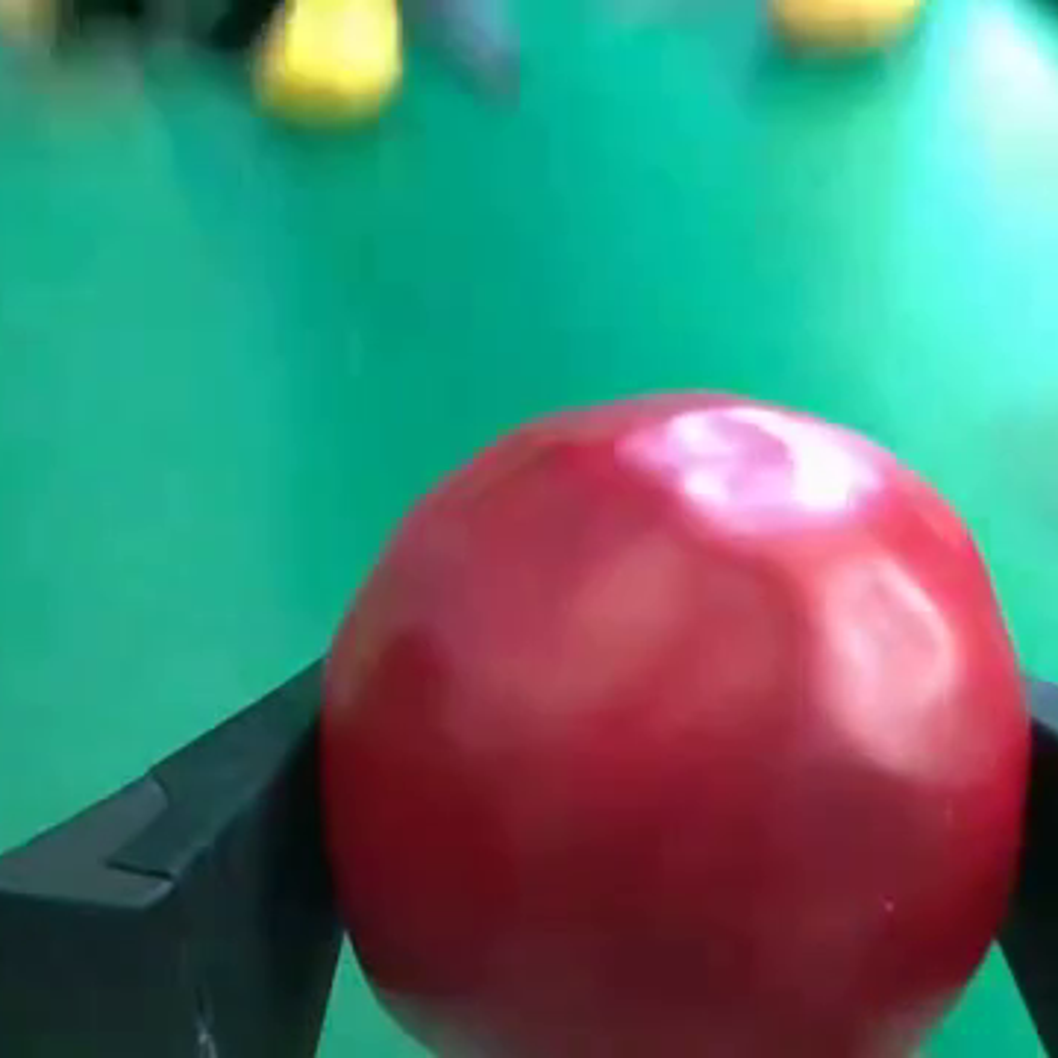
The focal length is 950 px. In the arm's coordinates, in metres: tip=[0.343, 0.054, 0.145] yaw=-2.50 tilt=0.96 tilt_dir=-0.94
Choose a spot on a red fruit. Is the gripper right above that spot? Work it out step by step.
Red fruit: pixel (677, 721)
Spot straight below the gripper: (680, 689)
Gap right in the picture ≈ -0.005 m
Gap up in the picture ≈ -0.018 m
Picture right, in the arm's axes = (cos(yaw), sin(yaw)) = (cos(-2.50), sin(-2.50)) = (-0.801, -0.598)
Picture up, in the arm's axes = (-sin(yaw), cos(yaw)) = (0.598, -0.801)
Move = gap right × picture right + gap up × picture up = -0.005 × (-0.801, -0.598) + (-0.018) × (0.598, -0.801) = (-0.007, 0.017) m
Goal = tip + move = (0.343, 0.054) + (-0.007, 0.017) = (0.336, 0.071) m
Distance to move = √((-0.007)² + 0.017²) = 0.018 m
Lined up (within 0.02 m)? 0.018 < 0.02, so yes
